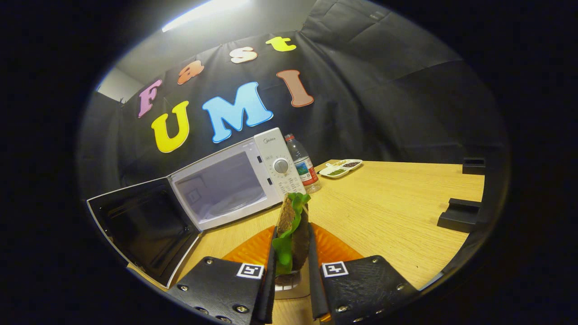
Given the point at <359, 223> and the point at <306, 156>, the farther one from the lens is the point at <306, 156>.
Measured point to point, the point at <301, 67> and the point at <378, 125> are 0.626m apart.
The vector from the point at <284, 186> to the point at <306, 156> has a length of 0.126m.
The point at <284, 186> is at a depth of 0.413m.
